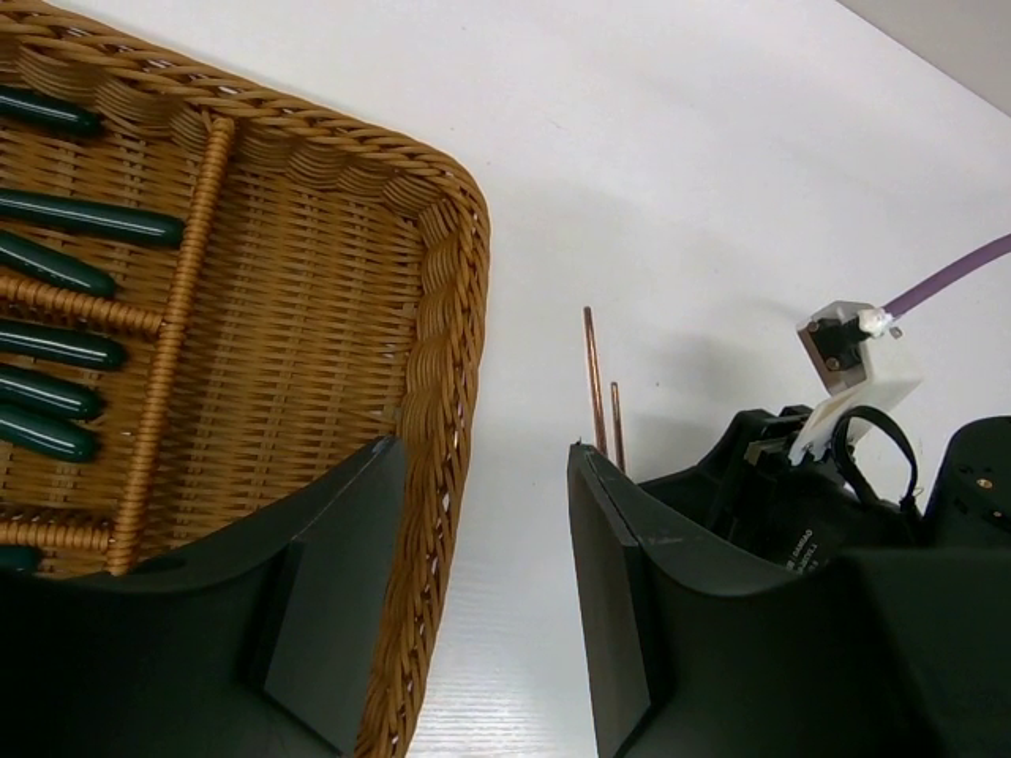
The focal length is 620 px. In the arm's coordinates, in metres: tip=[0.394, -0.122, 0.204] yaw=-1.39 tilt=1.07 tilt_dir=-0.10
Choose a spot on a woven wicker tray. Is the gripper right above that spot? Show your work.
Woven wicker tray: at (310, 324)
Spot straight below the gripper: (325, 455)
Error right in the picture ~ -0.011 m
Error up in the picture ~ 0.065 m
Picture right, in the arm's axes = (cos(yaw), sin(yaw)) = (cos(-1.39), sin(-1.39)) = (0.180, -0.984)
Picture up, in the arm's axes = (-sin(yaw), cos(yaw)) = (0.984, 0.180)
Move = error right * picture right + error up * picture up = -0.011 * (0.180, -0.984) + 0.065 * (0.984, 0.180) = (0.062, 0.023) m
Goal = tip + move = (0.394, -0.122) + (0.062, 0.023) = (0.456, -0.099) m
Distance to move = sqrt(0.062**2 + 0.023**2) = 0.066 m
Lined up (within 0.02 m)? 0.066 >= 0.02, so no
